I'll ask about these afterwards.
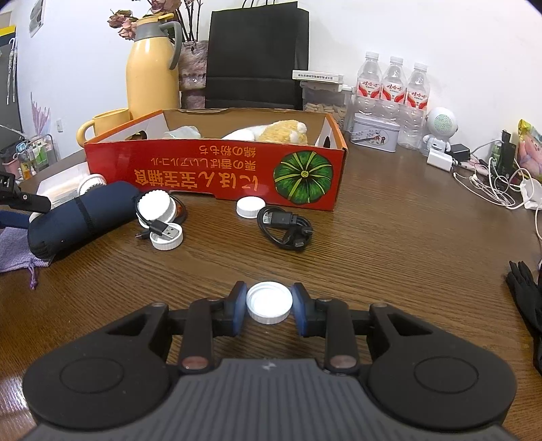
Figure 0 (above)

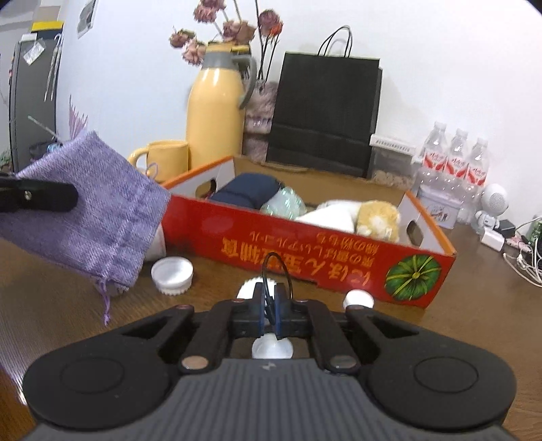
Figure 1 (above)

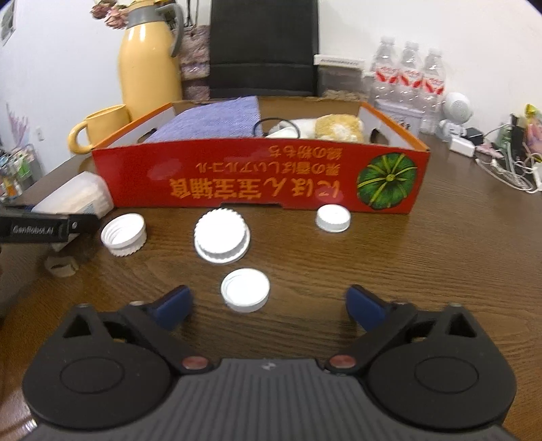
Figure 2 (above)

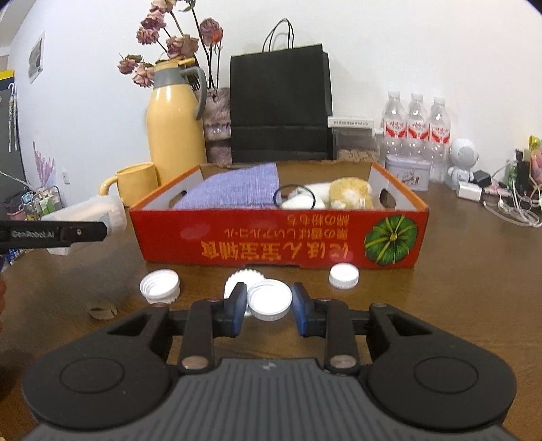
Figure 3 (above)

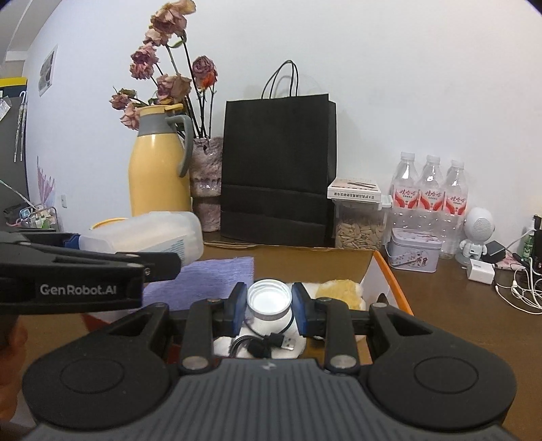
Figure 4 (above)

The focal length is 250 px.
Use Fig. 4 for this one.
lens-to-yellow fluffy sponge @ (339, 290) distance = 26.6 cm.
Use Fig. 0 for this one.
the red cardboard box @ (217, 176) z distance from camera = 26.0 cm.
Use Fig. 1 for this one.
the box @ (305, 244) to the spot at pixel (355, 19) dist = 66.5 cm.
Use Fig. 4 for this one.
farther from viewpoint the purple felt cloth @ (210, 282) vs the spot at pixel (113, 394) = The purple felt cloth @ (210, 282).
